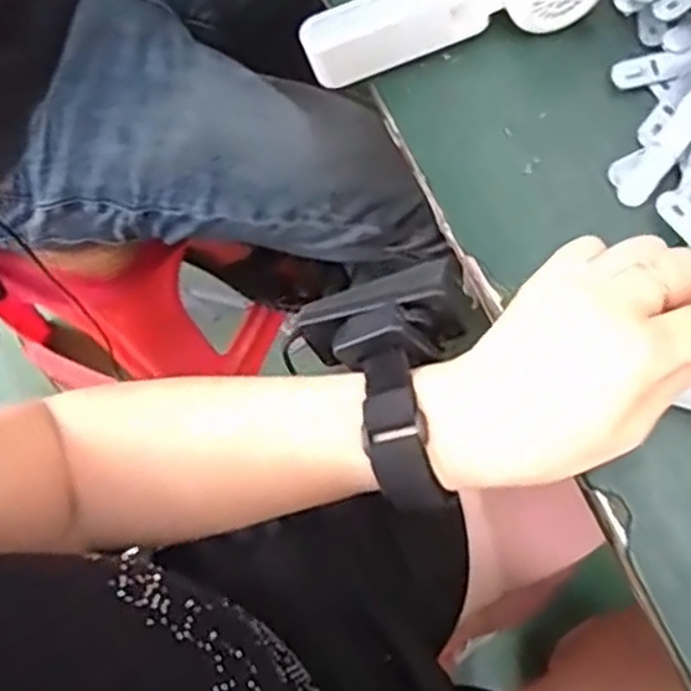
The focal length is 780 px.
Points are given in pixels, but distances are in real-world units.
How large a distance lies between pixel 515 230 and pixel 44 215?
41.8cm

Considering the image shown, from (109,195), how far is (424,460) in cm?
42.7

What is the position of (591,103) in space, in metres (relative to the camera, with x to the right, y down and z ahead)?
(0.136, -0.134, 0.414)

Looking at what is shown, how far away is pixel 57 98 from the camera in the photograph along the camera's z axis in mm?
620

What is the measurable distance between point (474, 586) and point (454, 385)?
269 mm

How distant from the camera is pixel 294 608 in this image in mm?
472

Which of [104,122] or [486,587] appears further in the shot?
[104,122]

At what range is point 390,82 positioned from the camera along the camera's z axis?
0.433 meters

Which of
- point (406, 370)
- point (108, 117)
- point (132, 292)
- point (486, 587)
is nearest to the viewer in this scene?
point (406, 370)

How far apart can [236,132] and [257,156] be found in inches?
0.98

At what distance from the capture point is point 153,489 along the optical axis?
351mm

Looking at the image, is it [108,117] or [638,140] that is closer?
[638,140]

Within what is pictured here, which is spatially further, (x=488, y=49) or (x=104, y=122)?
(x=104, y=122)

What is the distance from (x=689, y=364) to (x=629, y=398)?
2.7 centimetres

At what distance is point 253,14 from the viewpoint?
2.763 feet

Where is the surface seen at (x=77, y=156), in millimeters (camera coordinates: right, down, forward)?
(-210, -150, 621)

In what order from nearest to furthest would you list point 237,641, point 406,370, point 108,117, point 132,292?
point 237,641 < point 406,370 < point 108,117 < point 132,292

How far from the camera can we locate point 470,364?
31.5cm

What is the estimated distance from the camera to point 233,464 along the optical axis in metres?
0.344

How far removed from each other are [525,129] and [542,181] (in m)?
0.034

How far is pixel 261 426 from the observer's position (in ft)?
1.124

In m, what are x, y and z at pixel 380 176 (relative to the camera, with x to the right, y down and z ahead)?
(0.029, -0.136, 0.615)

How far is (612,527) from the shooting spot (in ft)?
1.146
